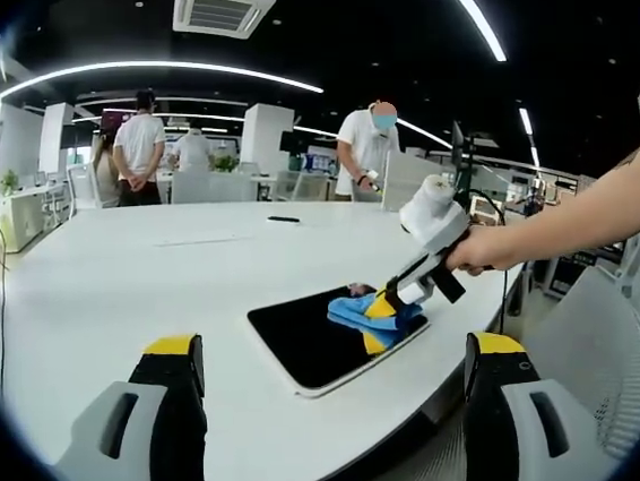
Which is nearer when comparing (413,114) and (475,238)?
(475,238)

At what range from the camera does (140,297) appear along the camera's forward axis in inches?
11.56

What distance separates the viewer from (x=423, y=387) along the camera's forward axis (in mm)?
209

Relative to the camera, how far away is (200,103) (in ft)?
16.947

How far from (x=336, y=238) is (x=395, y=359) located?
0.520 metres

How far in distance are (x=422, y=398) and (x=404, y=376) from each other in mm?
38

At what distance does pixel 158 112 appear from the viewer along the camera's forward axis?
184.24 inches

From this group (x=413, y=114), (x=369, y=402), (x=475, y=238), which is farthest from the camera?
(x=413, y=114)

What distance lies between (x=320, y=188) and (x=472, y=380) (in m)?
2.908

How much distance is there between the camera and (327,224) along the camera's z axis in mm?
918

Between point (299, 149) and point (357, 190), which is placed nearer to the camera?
point (357, 190)

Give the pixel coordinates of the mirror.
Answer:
(310,338)

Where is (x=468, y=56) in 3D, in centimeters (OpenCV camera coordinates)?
(211.2, -266.7, 217.1)

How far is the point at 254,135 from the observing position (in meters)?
5.819

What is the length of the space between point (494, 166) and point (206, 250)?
6875 mm

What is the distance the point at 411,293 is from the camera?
10.44 inches

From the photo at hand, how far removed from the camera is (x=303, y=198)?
2778mm

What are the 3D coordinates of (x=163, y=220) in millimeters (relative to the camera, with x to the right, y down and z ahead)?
(-559, -70, 722)
